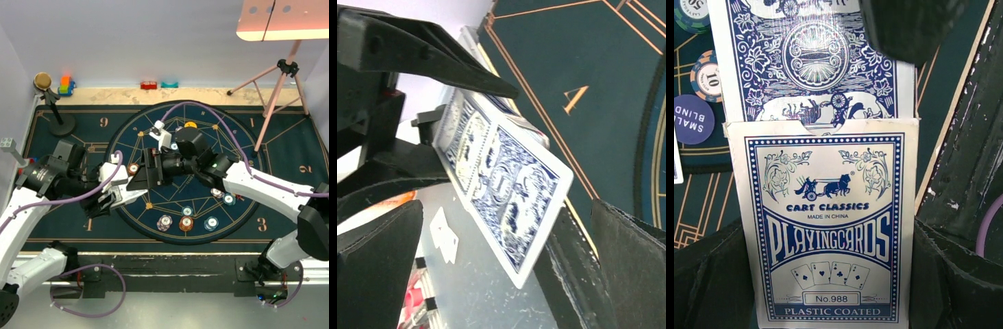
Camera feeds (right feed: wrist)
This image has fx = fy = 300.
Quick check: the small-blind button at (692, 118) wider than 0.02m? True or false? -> True
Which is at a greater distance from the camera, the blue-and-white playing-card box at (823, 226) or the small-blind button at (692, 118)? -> Comparing the blue-and-white playing-card box at (823, 226) with the small-blind button at (692, 118), the object at greater depth is the small-blind button.
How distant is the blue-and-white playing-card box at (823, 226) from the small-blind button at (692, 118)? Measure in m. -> A straight line from the small-blind button at (692, 118) to the blue-and-white playing-card box at (823, 226) would be 0.232m long.
